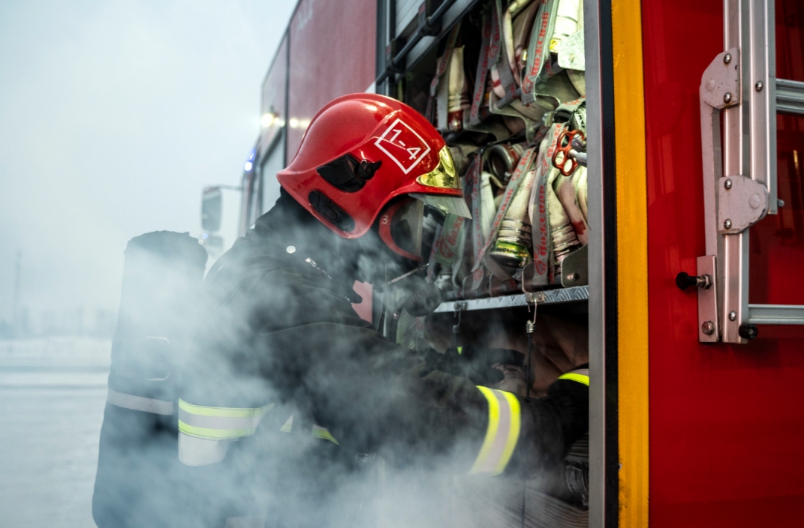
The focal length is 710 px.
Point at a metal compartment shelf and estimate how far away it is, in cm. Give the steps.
Location: (519, 300)
Edge pixels: (435, 310), (588, 292)
Size in the image = sqrt((588 - 435)**2 + (310 - 292)**2) = 154 px
Physical size ~ 28.7 cm
Depth = focal length * physical size / size in the image = 710 * 28.7 / 154 = 132.3 cm
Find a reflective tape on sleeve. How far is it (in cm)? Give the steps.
Location: (219, 420)
Edge pixels: (179, 420), (260, 419)
Size in the image = sqrt((260 - 179)**2 + (420 - 419)**2) = 81 px
Physical size ~ 12.9 cm
Depth = focal length * physical size / size in the image = 710 * 12.9 / 81 = 113.1 cm
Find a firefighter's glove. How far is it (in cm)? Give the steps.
Location: (475, 363)
Edge pixels: (428, 360), (521, 364)
Size in the image = sqrt((521 - 428)**2 + (364 - 360)**2) = 93 px
Physical size ~ 20.8 cm
Depth = focal length * physical size / size in the image = 710 * 20.8 / 93 = 158.8 cm
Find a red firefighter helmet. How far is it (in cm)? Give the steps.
Location: (373, 169)
Edge pixels: (299, 147), (464, 201)
Size in the image = sqrt((464 - 299)**2 + (201 - 147)**2) = 174 px
Physical size ~ 33.3 cm
Depth = focal length * physical size / size in the image = 710 * 33.3 / 174 = 135.9 cm
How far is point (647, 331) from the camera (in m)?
0.939
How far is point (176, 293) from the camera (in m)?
1.325
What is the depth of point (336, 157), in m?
1.331
